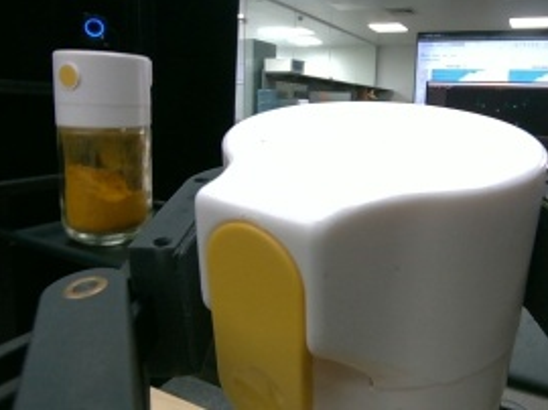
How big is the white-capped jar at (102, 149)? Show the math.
Physical size ≈ 11.6 cm
Edge pixels: (102, 51), (102, 244)
Size in the image = 244 − 51 = 193 px
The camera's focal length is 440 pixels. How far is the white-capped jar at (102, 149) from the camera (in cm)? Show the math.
Depth = focal length × physical size ÷ size in the image = 440 × 11.6 ÷ 193 = 26.4 cm
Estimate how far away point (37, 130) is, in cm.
115.4
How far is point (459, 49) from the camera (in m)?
4.017
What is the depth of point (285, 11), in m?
5.069
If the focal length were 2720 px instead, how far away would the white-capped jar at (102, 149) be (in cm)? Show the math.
Depth = focal length × physical size ÷ size in the image = 2720 × 11.6 ÷ 193 = 163.5 cm
